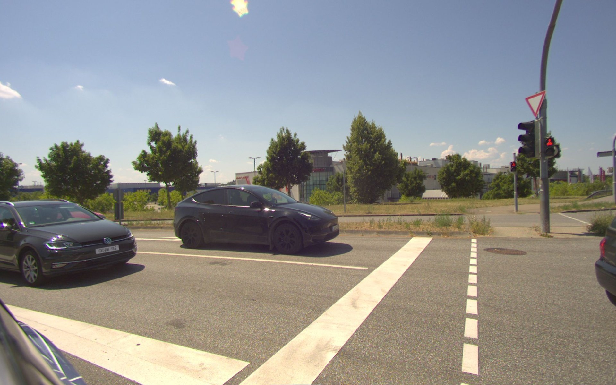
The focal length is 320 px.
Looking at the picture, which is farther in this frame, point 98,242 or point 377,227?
point 377,227

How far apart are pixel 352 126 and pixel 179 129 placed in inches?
671

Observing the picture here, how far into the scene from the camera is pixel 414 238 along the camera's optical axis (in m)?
9.23

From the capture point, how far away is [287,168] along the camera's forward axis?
32908 mm

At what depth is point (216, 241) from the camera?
27.1ft

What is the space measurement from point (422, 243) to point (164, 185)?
28.4m

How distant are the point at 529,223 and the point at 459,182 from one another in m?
29.6

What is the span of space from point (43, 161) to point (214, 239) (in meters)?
38.1

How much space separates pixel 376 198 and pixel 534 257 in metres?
23.3

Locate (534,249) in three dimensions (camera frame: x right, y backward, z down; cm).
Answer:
(533, -739, 130)

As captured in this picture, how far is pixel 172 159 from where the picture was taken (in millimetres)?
29632

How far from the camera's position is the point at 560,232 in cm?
1019

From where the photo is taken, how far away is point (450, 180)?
4126 centimetres

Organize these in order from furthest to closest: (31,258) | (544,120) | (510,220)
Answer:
(510,220), (544,120), (31,258)

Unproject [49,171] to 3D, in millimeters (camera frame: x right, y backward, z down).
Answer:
(-27794, -35007, -2099)

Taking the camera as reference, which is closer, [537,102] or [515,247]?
[515,247]

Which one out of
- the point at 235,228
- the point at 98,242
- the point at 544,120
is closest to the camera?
the point at 98,242

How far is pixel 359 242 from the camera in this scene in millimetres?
8875

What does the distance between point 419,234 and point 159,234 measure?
8911 mm

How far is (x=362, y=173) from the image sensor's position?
27.8 meters

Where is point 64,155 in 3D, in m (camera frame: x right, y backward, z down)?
(-26.34, -35.26, -3.88)

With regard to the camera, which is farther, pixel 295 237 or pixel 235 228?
pixel 235 228

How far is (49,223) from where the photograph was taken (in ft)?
23.7
